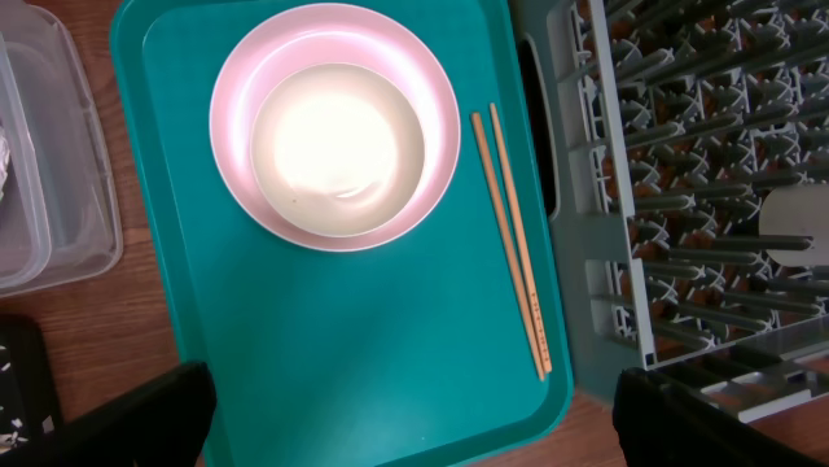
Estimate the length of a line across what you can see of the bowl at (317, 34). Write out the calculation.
Physical size ≈ 18.5 cm
Edges: (210, 127), (459, 127)
Size in the image = 459 − 210 = 249 px
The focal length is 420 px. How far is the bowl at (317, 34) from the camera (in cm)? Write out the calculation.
Distance = focal length × physical size / size in the image = 420 × 18.5 / 249 = 31.2 cm
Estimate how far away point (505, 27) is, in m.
0.350
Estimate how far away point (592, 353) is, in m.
0.340
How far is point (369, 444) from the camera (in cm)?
34.6
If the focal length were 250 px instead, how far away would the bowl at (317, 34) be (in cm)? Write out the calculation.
Distance = focal length × physical size / size in the image = 250 × 18.5 / 249 = 18.6 cm
